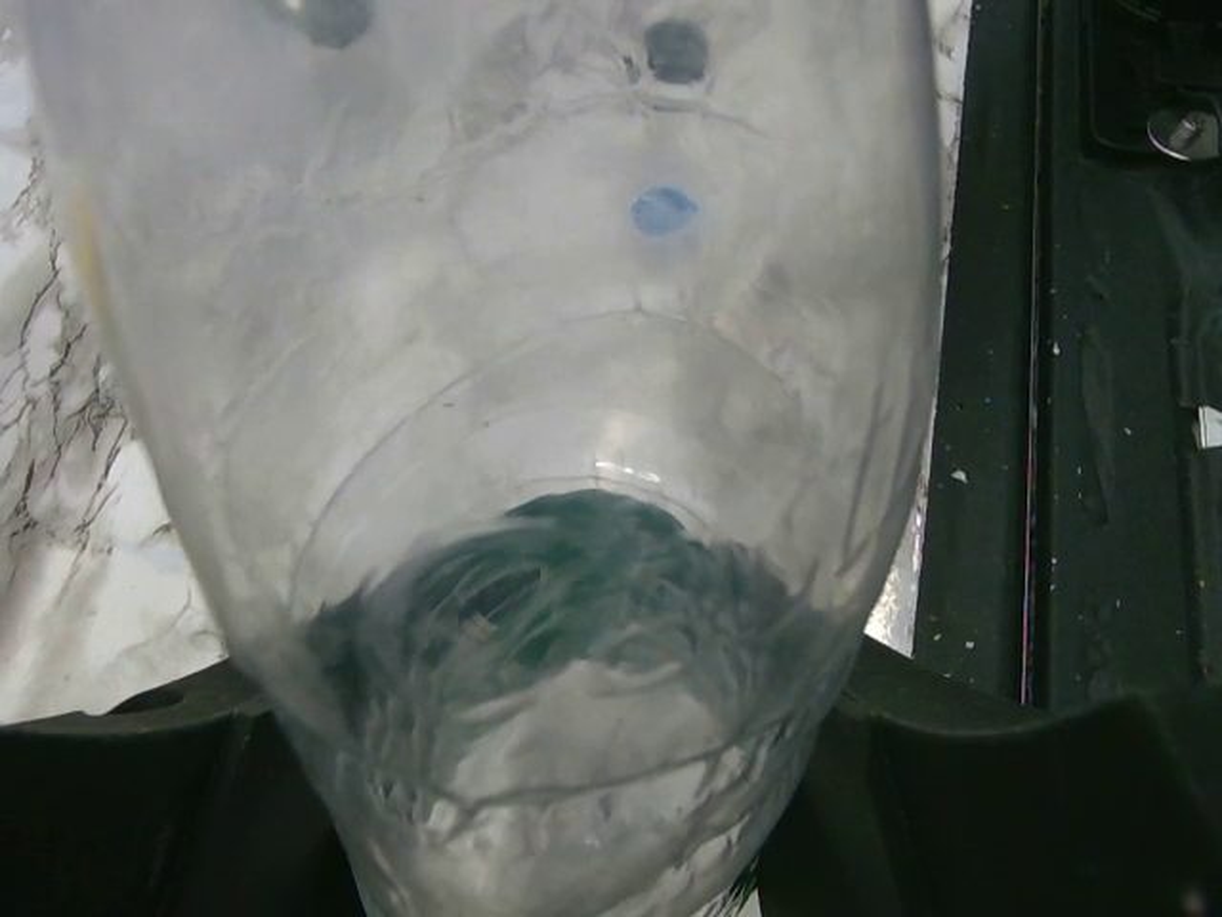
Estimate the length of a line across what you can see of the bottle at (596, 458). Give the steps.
Physical size ~ 26.3 cm
Opposite edges: (153, 458), (917, 458)
Size in pixels = 917 - 153 = 764 px
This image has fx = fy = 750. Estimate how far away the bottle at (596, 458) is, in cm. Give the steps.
Depth = focal length * physical size / size in pixels = 750 * 26.3 / 764 = 25.8 cm
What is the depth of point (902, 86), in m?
0.314
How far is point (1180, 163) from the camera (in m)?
0.298
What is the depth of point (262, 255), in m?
0.278
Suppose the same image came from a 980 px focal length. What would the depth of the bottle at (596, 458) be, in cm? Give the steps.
Depth = focal length * physical size / size in pixels = 980 * 26.3 / 764 = 33.7 cm
